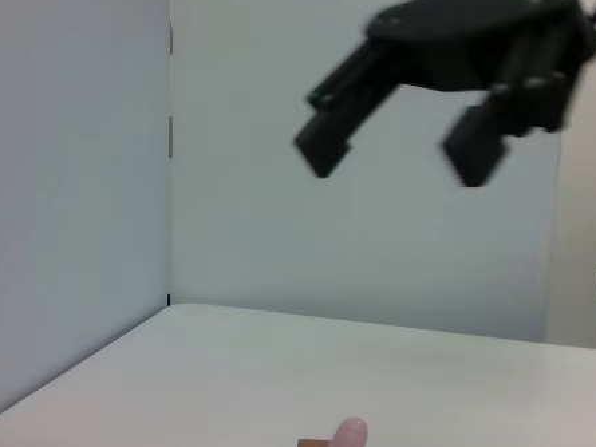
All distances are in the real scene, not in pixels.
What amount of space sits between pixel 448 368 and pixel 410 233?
169 mm

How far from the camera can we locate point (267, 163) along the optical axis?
0.856m

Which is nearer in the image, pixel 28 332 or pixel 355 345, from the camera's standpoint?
pixel 28 332

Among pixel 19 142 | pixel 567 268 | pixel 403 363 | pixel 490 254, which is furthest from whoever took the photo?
pixel 567 268

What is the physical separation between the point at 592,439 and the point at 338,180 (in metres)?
0.361

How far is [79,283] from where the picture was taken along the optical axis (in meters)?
0.688

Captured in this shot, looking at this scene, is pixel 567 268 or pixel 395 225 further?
pixel 567 268

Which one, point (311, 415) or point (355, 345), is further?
point (355, 345)

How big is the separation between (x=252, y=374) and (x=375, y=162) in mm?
268

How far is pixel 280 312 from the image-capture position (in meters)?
0.879

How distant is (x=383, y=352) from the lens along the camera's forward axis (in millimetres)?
755

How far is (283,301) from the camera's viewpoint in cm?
87.8

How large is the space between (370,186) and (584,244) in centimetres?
183.8

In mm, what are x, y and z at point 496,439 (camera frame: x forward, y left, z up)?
(581, -135, -149)

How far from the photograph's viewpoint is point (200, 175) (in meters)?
0.869

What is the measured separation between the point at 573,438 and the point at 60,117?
0.447 meters

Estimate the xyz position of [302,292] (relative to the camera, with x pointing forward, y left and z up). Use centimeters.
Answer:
(87.3, -0.4, -7.4)

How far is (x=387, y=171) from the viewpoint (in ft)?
2.746

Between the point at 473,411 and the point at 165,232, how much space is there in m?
0.387

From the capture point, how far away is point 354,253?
2.811ft

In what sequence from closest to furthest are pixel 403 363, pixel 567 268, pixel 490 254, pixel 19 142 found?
1. pixel 19 142
2. pixel 403 363
3. pixel 490 254
4. pixel 567 268

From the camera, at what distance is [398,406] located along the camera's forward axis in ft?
2.071

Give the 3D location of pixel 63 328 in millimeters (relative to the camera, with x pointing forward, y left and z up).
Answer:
(667, 194, -87)
